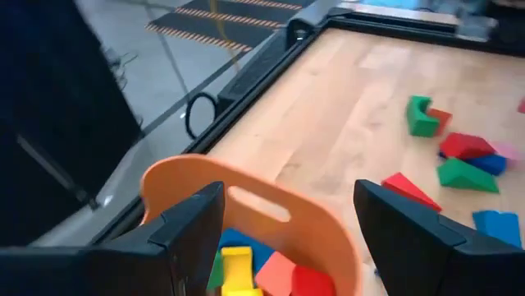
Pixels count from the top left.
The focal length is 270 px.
Query: I'm wondering whether the red block at 462,146 is less wide than 2 cm. Write 1 for yes and 0 for no.
Result: 0
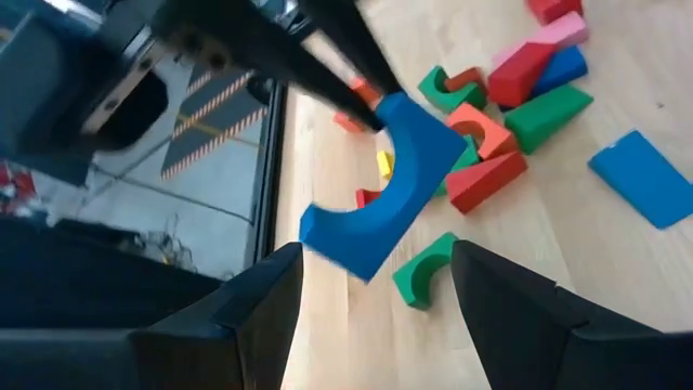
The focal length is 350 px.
Query: I'm wondering whether the light green block at 535,120 is less wide than 5.2 cm. Write 1 for yes and 0 for no.
Result: 1
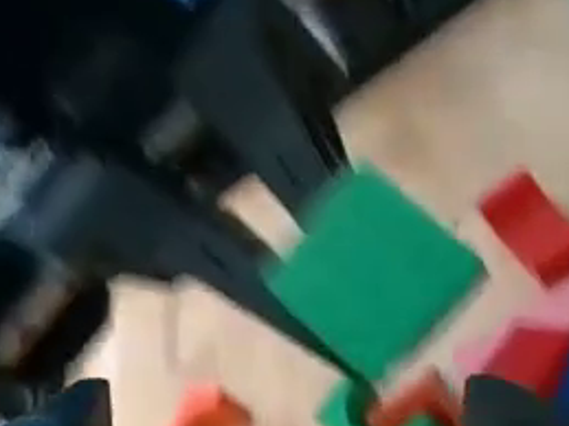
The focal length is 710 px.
Query: I'm wondering whether the green block at 378,273 is less wide than 1.4 cm. Write 1 for yes and 0 for no.
Result: 0
